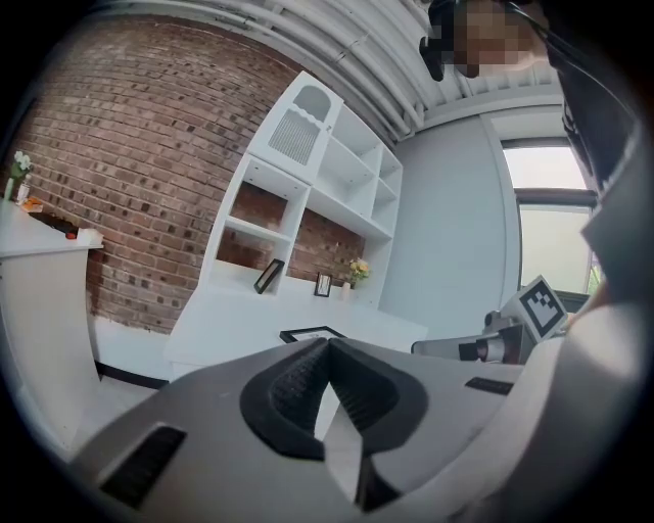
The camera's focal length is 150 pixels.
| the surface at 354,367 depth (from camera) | 2.7 inches |
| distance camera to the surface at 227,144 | 24.5 inches |
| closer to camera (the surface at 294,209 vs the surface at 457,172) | the surface at 294,209 |
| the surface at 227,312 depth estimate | 13.0 inches |
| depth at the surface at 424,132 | 49.1 inches |
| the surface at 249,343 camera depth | 9.6 inches |
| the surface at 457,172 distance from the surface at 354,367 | 63.2 inches |
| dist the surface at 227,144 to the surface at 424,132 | 75.5 inches |
